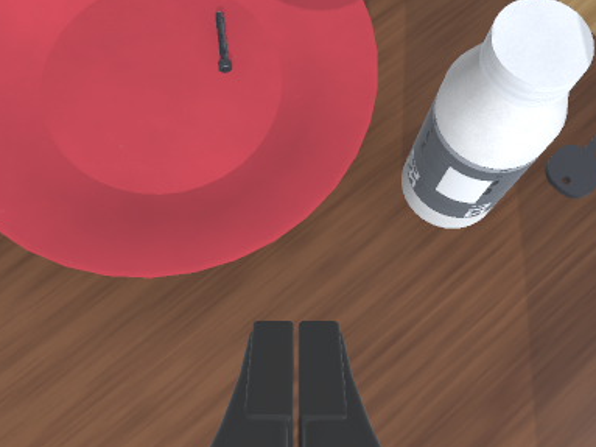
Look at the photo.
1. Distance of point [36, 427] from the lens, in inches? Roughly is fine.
Depth: 11 in.
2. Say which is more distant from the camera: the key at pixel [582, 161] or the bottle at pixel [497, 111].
The key sits farther back.
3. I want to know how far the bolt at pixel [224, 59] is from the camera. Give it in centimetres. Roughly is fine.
Approximately 32 cm.
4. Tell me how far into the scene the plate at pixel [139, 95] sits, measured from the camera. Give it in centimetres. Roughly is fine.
I'd say 32 cm.
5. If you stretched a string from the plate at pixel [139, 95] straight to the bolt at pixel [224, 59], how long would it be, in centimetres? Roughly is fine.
Looks like 4 cm.
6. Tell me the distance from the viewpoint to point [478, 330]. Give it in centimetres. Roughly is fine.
Roughly 30 cm from the viewpoint.
